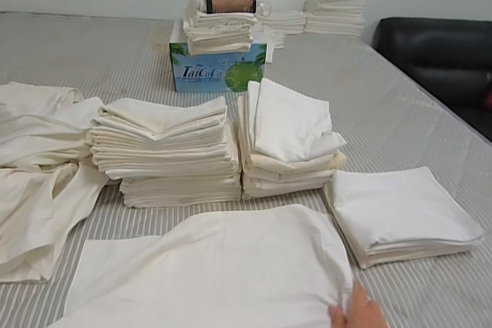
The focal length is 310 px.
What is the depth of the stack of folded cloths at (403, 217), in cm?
67.2
